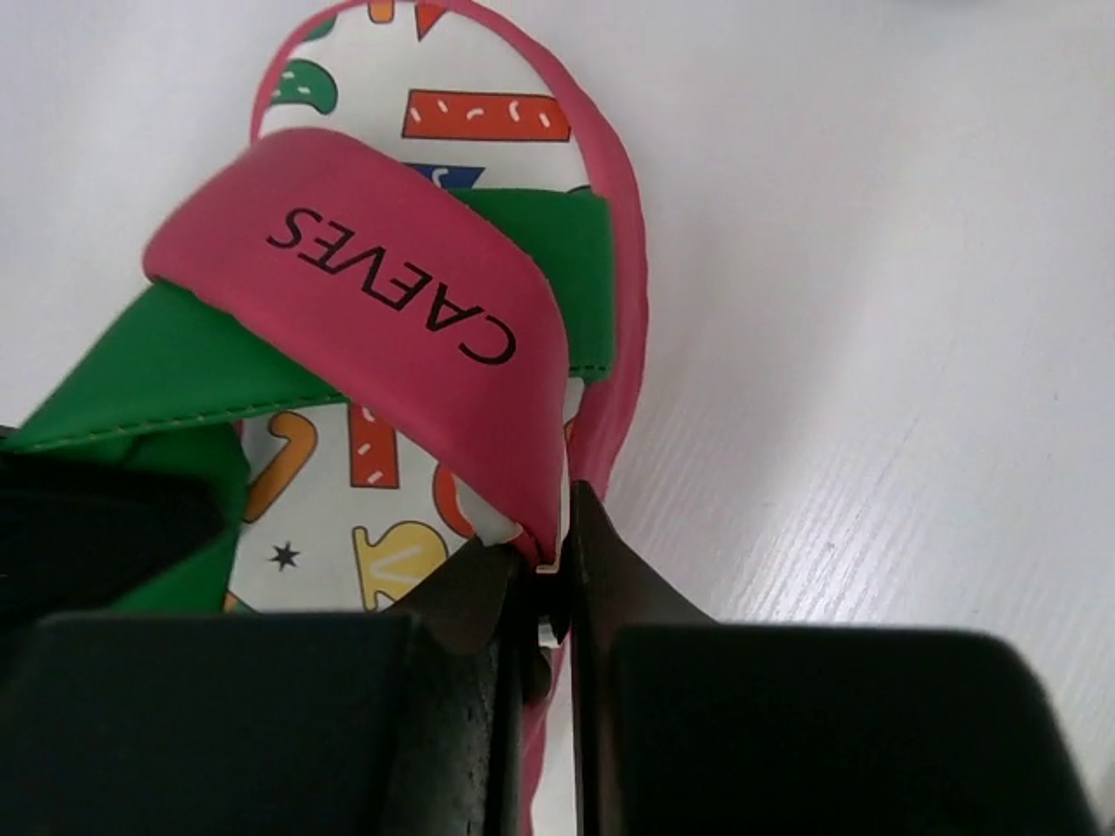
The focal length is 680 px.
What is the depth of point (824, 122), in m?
0.230
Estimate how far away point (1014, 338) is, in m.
0.223
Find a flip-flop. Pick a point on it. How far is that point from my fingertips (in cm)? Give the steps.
Where the fingertips would meet: pixel (547, 499), depth ≈ 14.9 cm
Flip-flop: pixel (335, 303), depth ≈ 11.4 cm
Ahead = object depth - fingertip depth = 11.4 - 14.9 = -3.5 cm
Right of the fingertips ≈ -3.5 cm
Down from the fingertips ≈ -3.7 cm
Straight-line distance = sqrt(ahead^2 + right^2 + down^2) = sqrt((-3.5)^2 + (-3.5)^2 + (-3.7)^2) = 6.2 cm
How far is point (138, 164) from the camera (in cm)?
25.8
